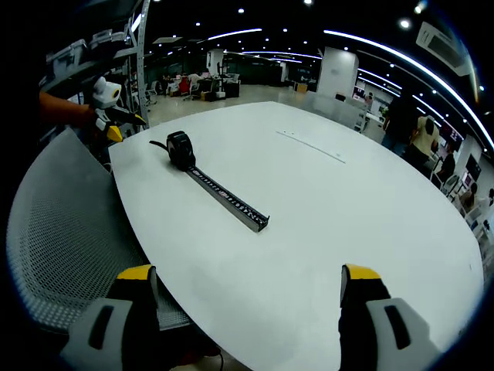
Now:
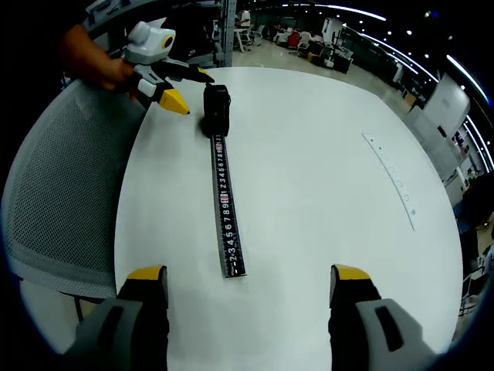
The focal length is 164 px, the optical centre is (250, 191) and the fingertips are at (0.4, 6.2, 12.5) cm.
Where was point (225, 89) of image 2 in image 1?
[182, 133]
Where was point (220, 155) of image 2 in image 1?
[201, 176]
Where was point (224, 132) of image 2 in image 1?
[193, 163]
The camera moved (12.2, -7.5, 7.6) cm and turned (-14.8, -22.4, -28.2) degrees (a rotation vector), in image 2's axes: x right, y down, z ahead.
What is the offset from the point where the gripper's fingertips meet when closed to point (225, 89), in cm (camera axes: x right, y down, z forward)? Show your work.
Match in image 1: (182, 133)
Lens distortion: large, but it has little effect on this depth
Without the rotation = (182, 133) rotated by (14.8, 22.4, 28.2) degrees = (292, 72)
Shift in x = 292 - 225 = 67 px
Pixels from centre = 292 - 250 = 42 px
Depth = (focal length * move right - pixels from centre * move ahead) / shift = (164 * 12.2 - 42 * 7.6) / 67 = (2000.8 - 319.2) / 67 = 1681.6 / 67 = 25.1 cm
Right of the camera: about -4.4 cm
Down from the camera: about -18.3 cm
Offset = (right, down, depth) - fingertips = (-4.4, -18.3, 25.1) - (0.4, 6.2, 12.5) = (-4.8, -24.5, 12.6) cm
Between the fingers? no
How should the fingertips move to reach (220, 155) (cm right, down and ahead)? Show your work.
Match in image 1: (201, 176)
Lens distortion: small
Without the rotation = (201, 176) rotated by (14.8, 22.4, 28.2) degrees = (287, 127)
Shift in x = 287 - 220 = 67 px
Pixels from centre = 287 - 250 = 37 px
Depth = (focal length * move right - pixels from centre * move ahead) / shift = (164 * 12.2 - 37 * 7.6) / 67 = (2000.8 - 281.2) / 67 = 1719.6 / 67 = 25.7 cm
Right of the camera = (x - centre x) * depth / focal length = (220 - 250) * 25.7 / 164 = -4.7 cm
Down from the camera = (y - centre y) * depth / focal length = (155 - 191) * 25.7 / 164 = -5.6 cm
Offset = (right, down, depth) - fingertips = (-4.7, -5.6, 25.7) - (0.4, 6.2, 12.5) = (-5.1, -11.8, 13.2) cm
Between the fingers? no
